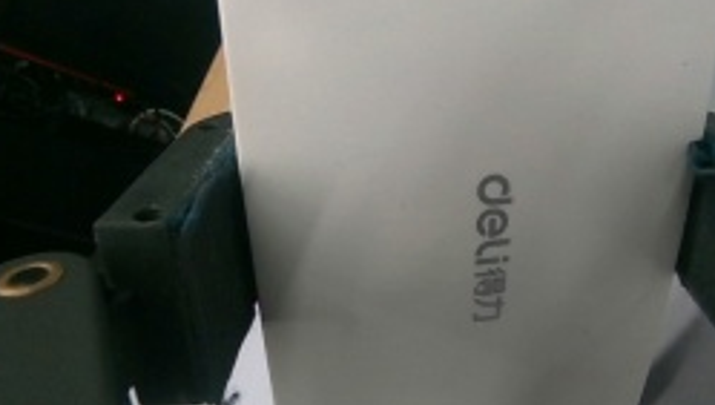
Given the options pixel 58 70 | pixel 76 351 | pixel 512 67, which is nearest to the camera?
pixel 76 351

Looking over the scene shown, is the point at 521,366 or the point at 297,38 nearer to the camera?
the point at 297,38

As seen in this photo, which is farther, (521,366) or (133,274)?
(521,366)

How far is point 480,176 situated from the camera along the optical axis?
9.1 cm

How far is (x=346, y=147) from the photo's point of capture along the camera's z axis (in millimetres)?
89

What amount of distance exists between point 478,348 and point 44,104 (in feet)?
5.873

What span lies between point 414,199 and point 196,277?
0.032 m

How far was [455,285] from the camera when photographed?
0.098 m

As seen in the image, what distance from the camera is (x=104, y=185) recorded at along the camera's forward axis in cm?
135.3

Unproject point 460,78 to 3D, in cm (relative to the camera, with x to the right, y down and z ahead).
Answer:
(1.5, -1.7, 8.5)

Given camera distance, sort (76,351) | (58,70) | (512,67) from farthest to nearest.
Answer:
(58,70), (512,67), (76,351)

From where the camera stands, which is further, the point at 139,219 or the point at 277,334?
the point at 277,334

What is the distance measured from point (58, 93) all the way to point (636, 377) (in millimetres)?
1847

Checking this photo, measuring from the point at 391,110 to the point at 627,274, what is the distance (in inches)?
1.88

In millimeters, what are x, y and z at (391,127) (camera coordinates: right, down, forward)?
(5, -11, 88)

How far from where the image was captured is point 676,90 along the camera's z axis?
8.7 centimetres

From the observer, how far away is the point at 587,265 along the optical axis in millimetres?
97

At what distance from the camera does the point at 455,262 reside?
0.096 meters

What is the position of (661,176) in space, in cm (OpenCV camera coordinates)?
(4.7, -0.4, 9.2)

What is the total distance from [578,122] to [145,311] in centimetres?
6.3

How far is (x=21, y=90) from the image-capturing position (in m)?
1.671

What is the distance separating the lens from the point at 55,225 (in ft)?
3.914

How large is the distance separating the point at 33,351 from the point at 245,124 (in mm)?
38
